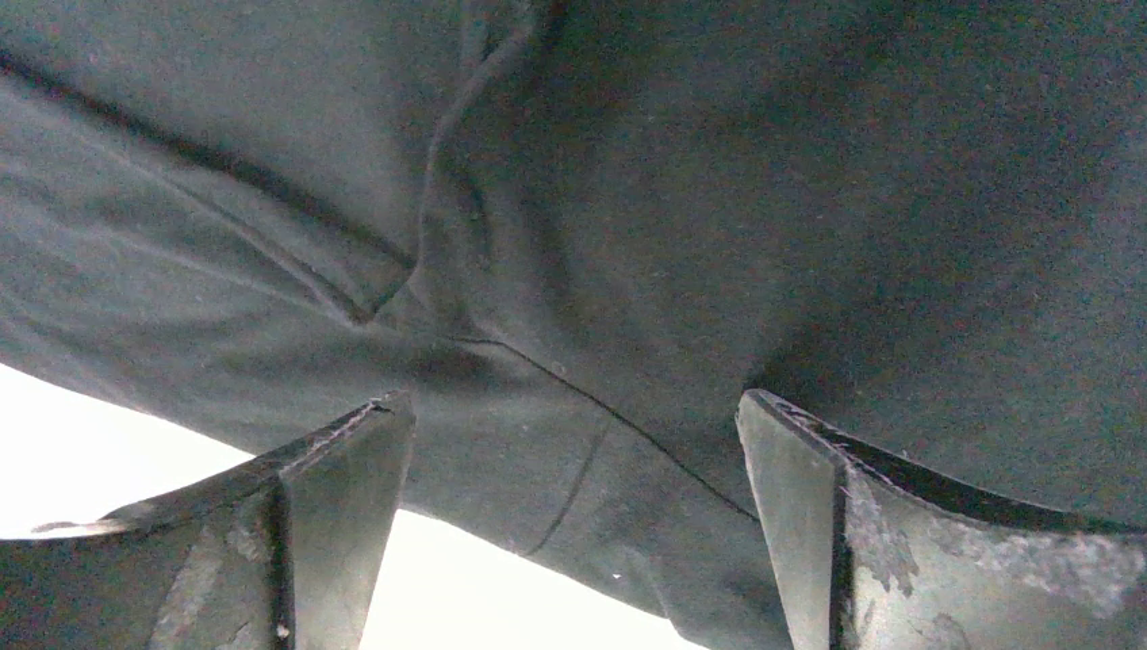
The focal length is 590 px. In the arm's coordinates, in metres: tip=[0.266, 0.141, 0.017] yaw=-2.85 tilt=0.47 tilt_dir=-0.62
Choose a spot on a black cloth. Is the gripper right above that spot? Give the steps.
Black cloth: pixel (575, 215)
Spot straight below the gripper: (588, 379)
Offset right in the image ≈ -0.003 m
Offset up in the image ≈ 0.045 m
Image right, in the arm's axes = (cos(yaw), sin(yaw)) = (cos(-2.85), sin(-2.85)) = (-0.958, -0.287)
Image up, in the arm's axes = (-sin(yaw), cos(yaw)) = (0.287, -0.958)
Move = offset right · image right + offset up · image up = -0.003 · (-0.958, -0.287) + 0.045 · (0.287, -0.958) = (0.016, -0.042) m
Goal = tip + move = (0.266, 0.141) + (0.016, -0.042) = (0.282, 0.099) m
Length of the move = √(0.016² + (-0.042)²) = 0.045 m
Lined up (within 0.02 m)? 0.045 ≥ 0.02, so no
